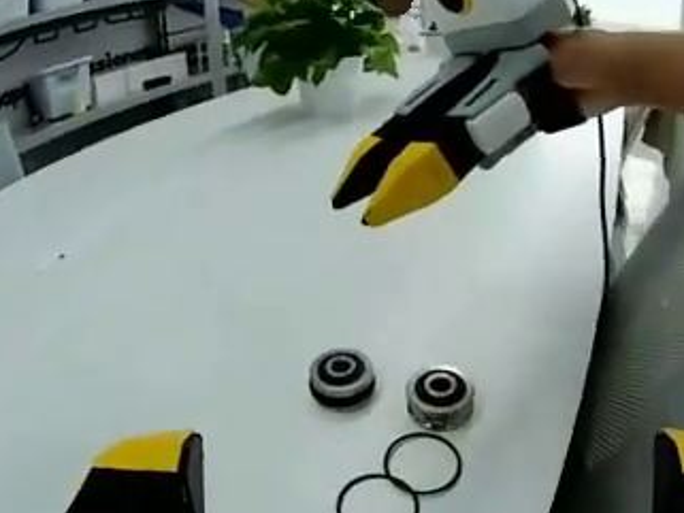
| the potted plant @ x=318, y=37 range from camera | 83.2 centimeters. |
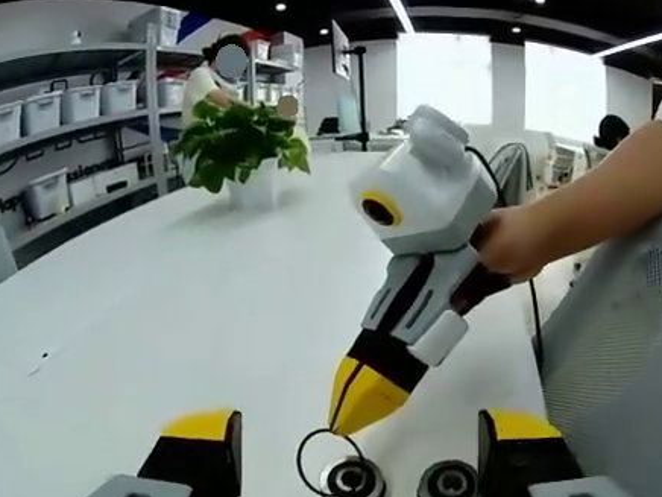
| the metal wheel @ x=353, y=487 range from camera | 15.9 centimeters. |
